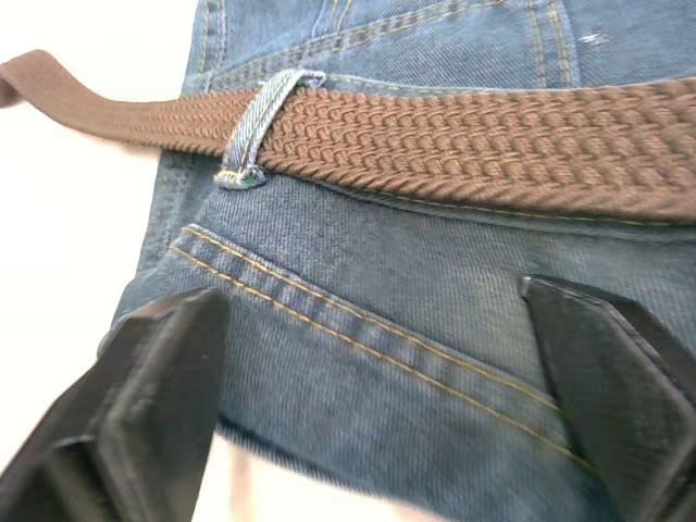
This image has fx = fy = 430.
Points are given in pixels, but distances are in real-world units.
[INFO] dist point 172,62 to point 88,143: 2.1 in
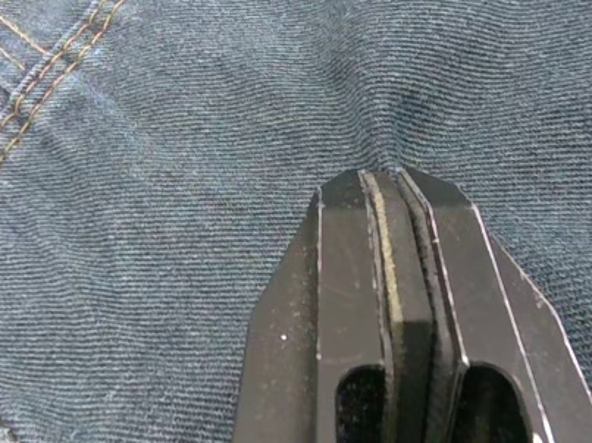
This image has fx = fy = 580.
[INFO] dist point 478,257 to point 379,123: 1.6 in
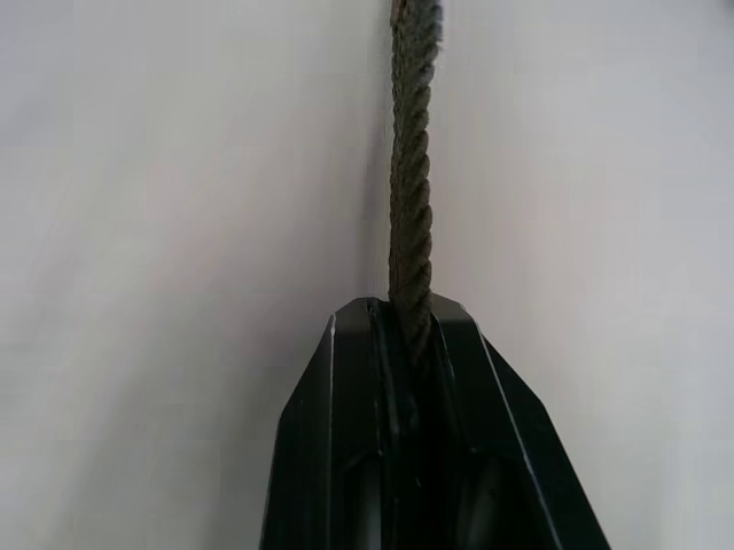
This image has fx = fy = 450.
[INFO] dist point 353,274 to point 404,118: 1.5 in
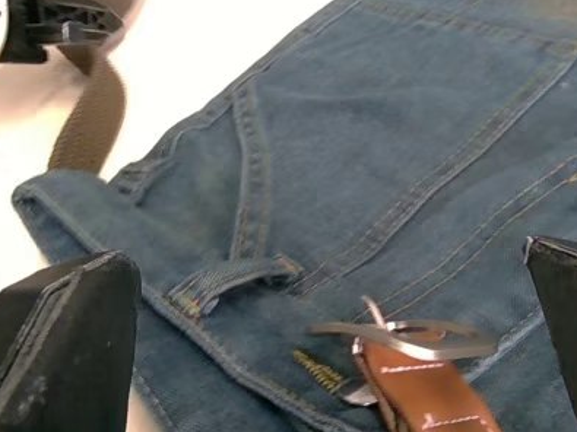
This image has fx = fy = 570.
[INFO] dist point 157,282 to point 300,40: 8.5 in
